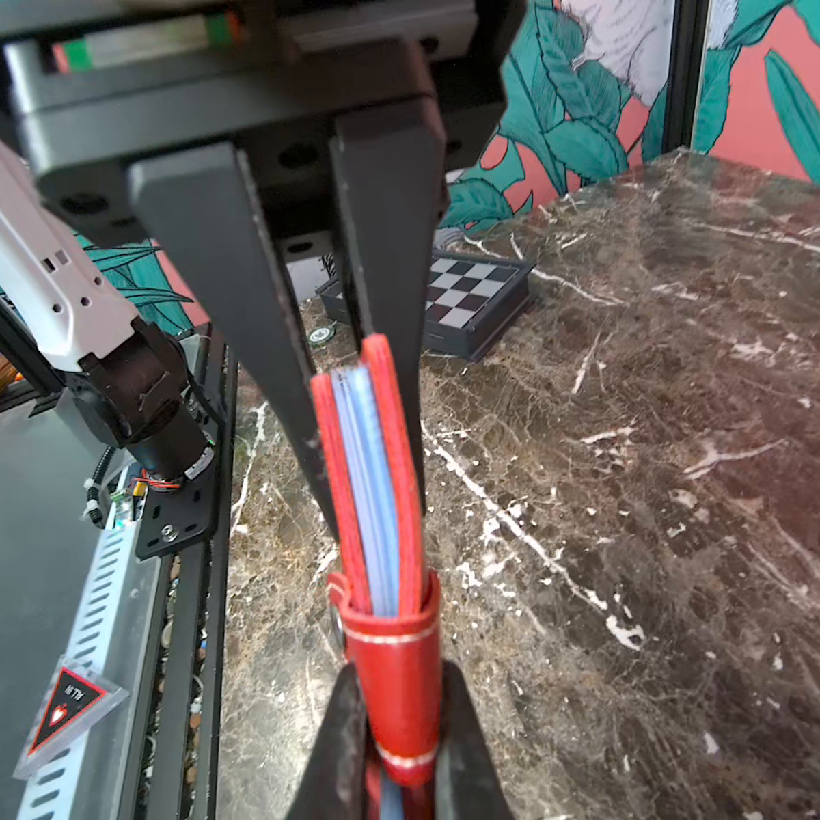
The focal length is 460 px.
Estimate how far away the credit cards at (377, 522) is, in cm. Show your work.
Real size ≈ 3.6 cm
Opposite edges: (350, 367), (394, 616)
Size in pixels = √((394 - 350)² + (616 - 367)²) = 253 px
Distance = focal length · real size / size in pixels = 460 · 3.6 / 253 = 6.5 cm
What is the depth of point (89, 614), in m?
0.375
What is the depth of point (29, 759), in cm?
29.4
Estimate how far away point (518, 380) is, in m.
0.432
